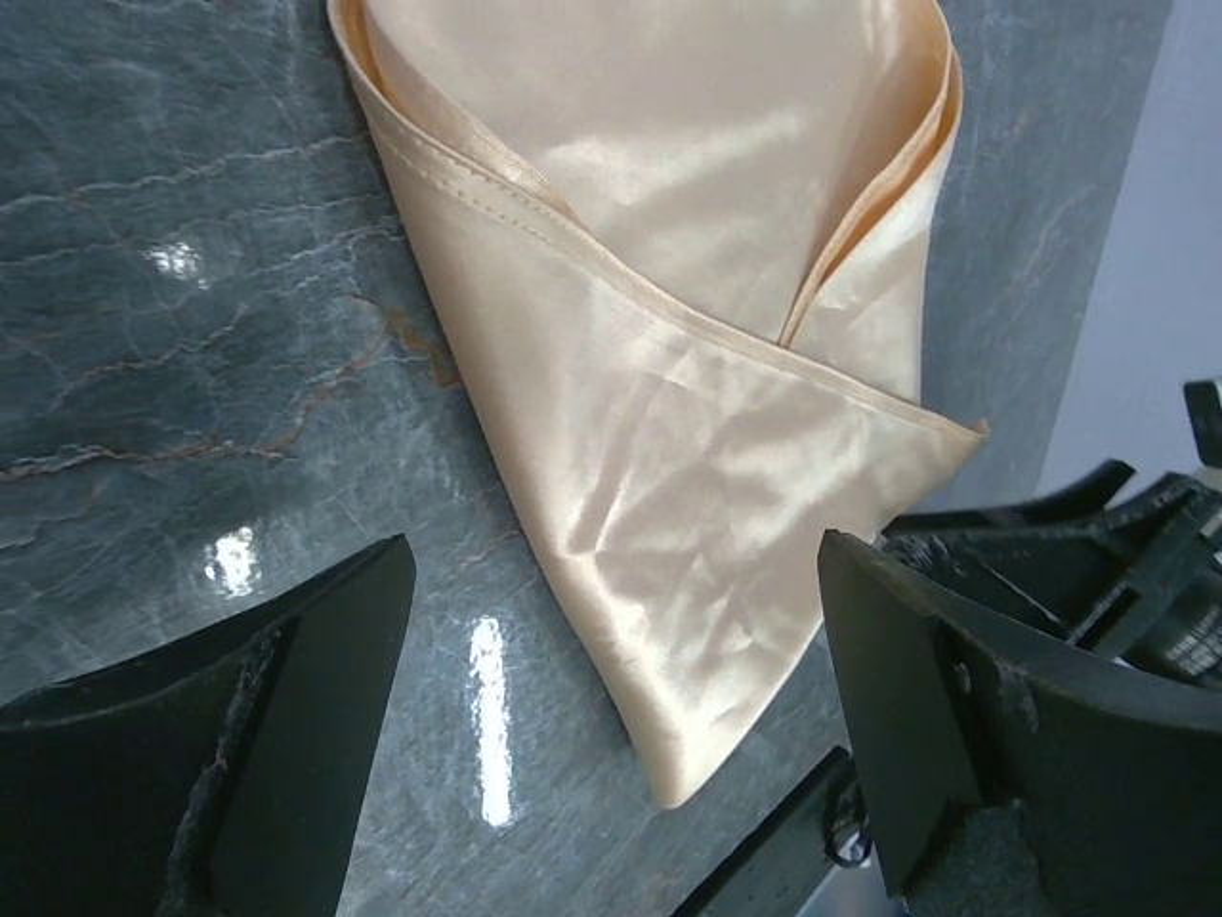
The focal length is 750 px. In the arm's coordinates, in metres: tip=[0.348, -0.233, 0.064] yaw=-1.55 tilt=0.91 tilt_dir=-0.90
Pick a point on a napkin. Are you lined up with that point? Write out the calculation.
Napkin: pixel (709, 363)
Spot straight below the gripper: (452, 478)
Offset right in the image: about 0.101 m
Offset up in the image: about 0.010 m
Image right, in the arm's axes = (cos(yaw), sin(yaw)) = (cos(-1.55), sin(-1.55)) = (0.021, -1.000)
Image up, in the arm's axes = (-sin(yaw), cos(yaw)) = (1.000, 0.021)
Move = offset right * image right + offset up * image up = 0.101 * (0.021, -1.000) + 0.010 * (1.000, 0.021) = (0.012, -0.101) m
Target = tip + move = (0.348, -0.233) + (0.012, -0.101) = (0.360, -0.334) m
Length of the move = sqrt(0.012^2 + (-0.101)^2) = 0.102 m
Lined up (within 0.02 m)? 0.102 >= 0.02, so no
